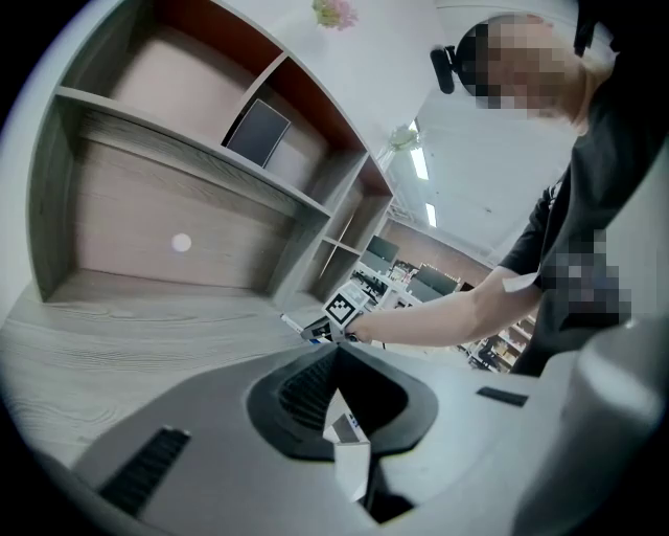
[INFO] the spot at pixel [411, 290] depth value (mm): 2205
[INFO] viewer distance to the spot at pixel [294, 166] (mm): 379
[INFO] the spot at pixel [346, 259] ↔ the spot at pixel [294, 166] distance (mm): 386
[INFO] Euclidean the spot at pixel [370, 334]–the spot at pixel [303, 135] (mm): 528
[INFO] depth separation the spot at pixel [303, 135] to the spot at pixel [346, 259] (mm): 299
[INFO] the spot at pixel [370, 334] depth from viewpoint (mm): 339
[INFO] the spot at pixel [360, 153] z-depth (mm): 371
